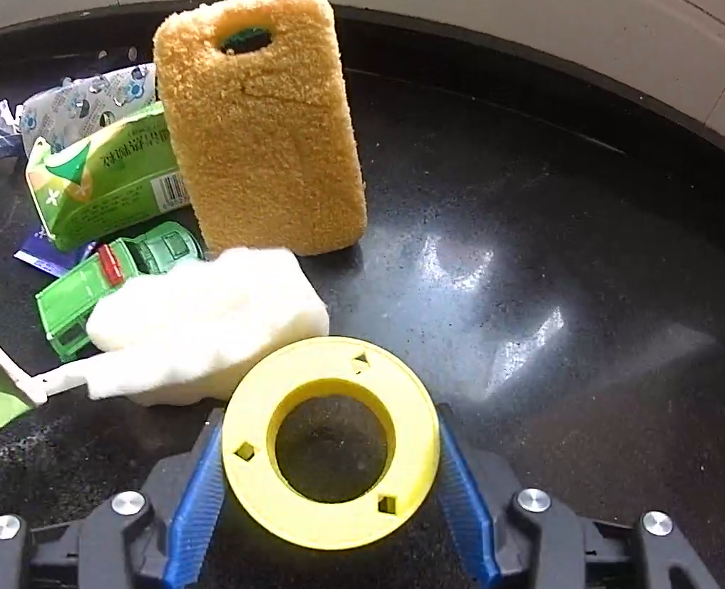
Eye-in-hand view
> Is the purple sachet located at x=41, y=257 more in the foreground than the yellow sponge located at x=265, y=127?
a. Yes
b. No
b. No
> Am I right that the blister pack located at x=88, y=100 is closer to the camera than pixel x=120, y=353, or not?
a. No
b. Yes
a. No
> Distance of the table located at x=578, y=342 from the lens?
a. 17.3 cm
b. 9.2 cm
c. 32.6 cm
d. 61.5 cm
a. 17.3 cm
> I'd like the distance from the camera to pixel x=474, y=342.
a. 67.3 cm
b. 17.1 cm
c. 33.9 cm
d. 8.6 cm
b. 17.1 cm
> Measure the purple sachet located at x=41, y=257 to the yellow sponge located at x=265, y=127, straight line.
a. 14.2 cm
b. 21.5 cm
a. 14.2 cm
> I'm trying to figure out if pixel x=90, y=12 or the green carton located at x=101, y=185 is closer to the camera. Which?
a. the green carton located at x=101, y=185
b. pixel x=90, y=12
a. the green carton located at x=101, y=185
